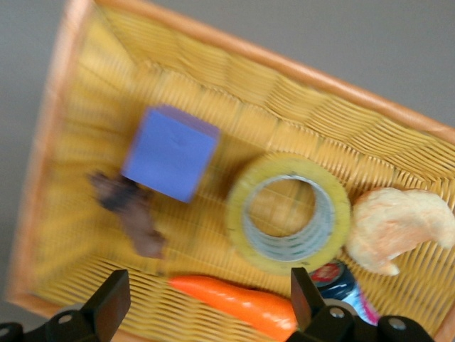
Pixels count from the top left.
To line up with the basket at (129,56), should the gripper slide right or left? Answer: Left
in this photo, which way does the basket at (129,56) have to slide to end up at the tape at (313,246): right or left? Answer: Right
Would the fingertips move past the tape at (313,246) with the gripper advancing 1.4 inches? Answer: No
Toward the basket at (129,56) in the image: is the tape at (313,246) moved up or down? Answer: Up
